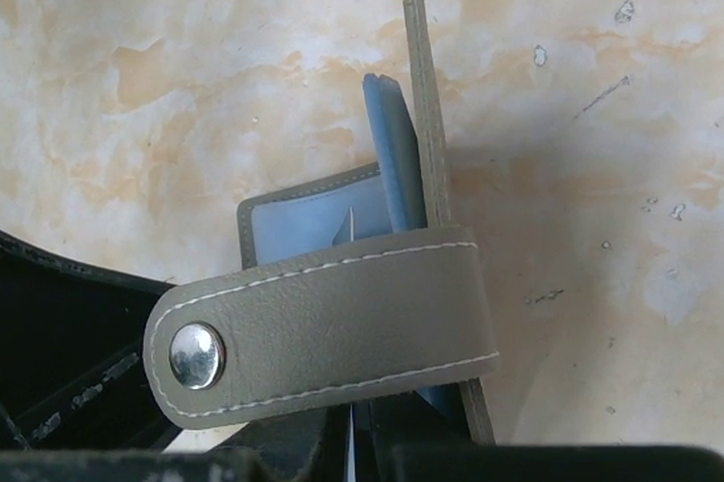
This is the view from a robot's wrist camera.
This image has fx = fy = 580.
[request] How long would the grey closing strap at pixel x=347, y=323 be if I held it up to a ruler?
[reply] 5.3 cm, roughly.
[request] Tell me how wide the grey closing strap at pixel x=347, y=323 is.
[reply] Looks like 2.2 cm.
[request] For this image, determine the depth of the round metal snap at pixel x=195, y=345.
[reply] Maybe 8.6 cm.
[request] Distance, the grey closing strap at pixel x=347, y=323 to the round metal snap at pixel x=195, y=345?
[reply] Approximately 2.3 cm.
[request] Find the depth of the grey closing strap at pixel x=347, y=323.
[reply] That's 8.5 cm.
